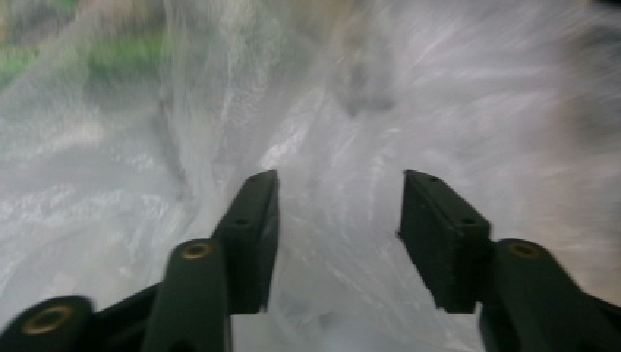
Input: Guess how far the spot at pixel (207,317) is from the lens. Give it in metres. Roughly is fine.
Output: 0.05 metres
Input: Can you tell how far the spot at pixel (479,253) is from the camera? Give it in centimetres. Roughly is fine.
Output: 7 centimetres
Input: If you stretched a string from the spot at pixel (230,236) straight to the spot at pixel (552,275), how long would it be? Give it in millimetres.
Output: 66 millimetres
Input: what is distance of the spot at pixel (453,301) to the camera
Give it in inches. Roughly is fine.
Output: 3 inches
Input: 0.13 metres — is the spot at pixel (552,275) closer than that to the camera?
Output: Yes
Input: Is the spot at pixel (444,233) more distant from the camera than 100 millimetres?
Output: No
